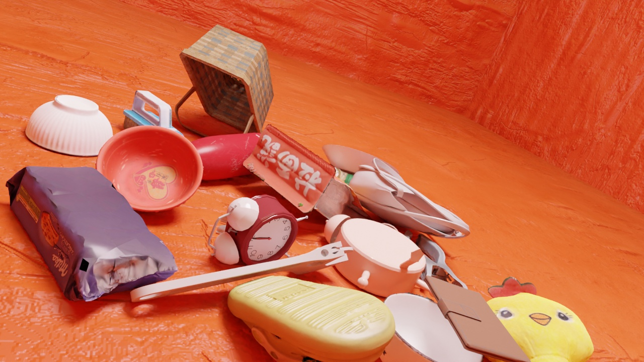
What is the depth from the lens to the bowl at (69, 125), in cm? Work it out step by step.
Opposite edges: (25, 129), (112, 129)
True size across the view ~ 13.0 cm
Size in the image = 112 - 25 = 87 px
Focal length ~ 460 px
Depth = focal length * true size / size in the image = 460 * 13.0 / 87 = 68.7 cm
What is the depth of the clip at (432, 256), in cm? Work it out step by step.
Opposite edges: (405, 232), (467, 288)
True size across the view ~ 13.6 cm
Size in the image = sqrt((467 - 405)**2 + (288 - 232)**2) = 84 px
Depth = focal length * true size / size in the image = 460 * 13.6 / 84 = 74.5 cm
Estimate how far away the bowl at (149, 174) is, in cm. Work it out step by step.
Opposite edges: (96, 168), (203, 168)
True size across the view ~ 14.1 cm
Size in the image = 203 - 96 = 107 px
Depth = focal length * true size / size in the image = 460 * 14.1 / 107 = 60.6 cm
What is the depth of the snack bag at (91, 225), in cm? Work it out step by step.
Opposite edges: (48, 166), (125, 290)
True size across the view ~ 15.2 cm
Size in the image = sqrt((125 - 48)**2 + (290 - 166)**2) = 146 px
Depth = focal length * true size / size in the image = 460 * 15.2 / 146 = 47.9 cm
